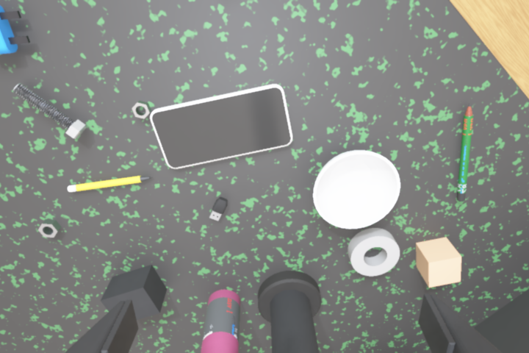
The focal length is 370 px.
Gripper-frame vertical error to the bolt at (51, 111) in cm?

Up 0.3 centimeters

For the fingers to point straight at the bottle at (222, 323), how much horizontal and vertical travel is needed in cm?

Left 7.1 centimeters and down 26.3 centimeters

What's the approach-axis offset to the bowl at (356, 189) from the fingertips in cm?

30.5 centimeters

